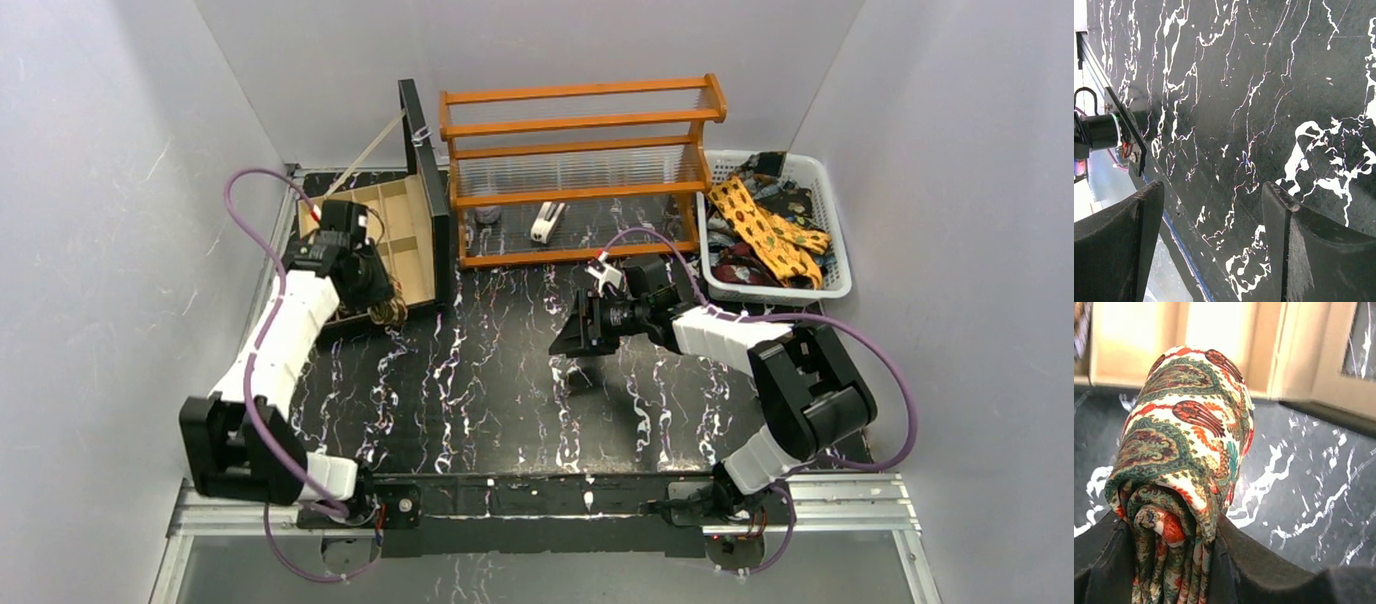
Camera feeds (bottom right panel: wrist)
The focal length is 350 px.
the wooden divider box at pixel x=1225, y=316 distance to camera - 259 mm
farther target (point x=1313, y=517, point x=1084, y=352) - point x=1313, y=517
farther of point x=1325, y=399 and point x=1266, y=506 - point x=1266, y=506
distance camera to point x=1097, y=312 - 203 mm
point x=1283, y=526 camera range - 337 mm
range to point x=1153, y=456 - 91 mm
point x=1283, y=526–the wooden divider box at pixel x=1225, y=316 distance - 194 mm
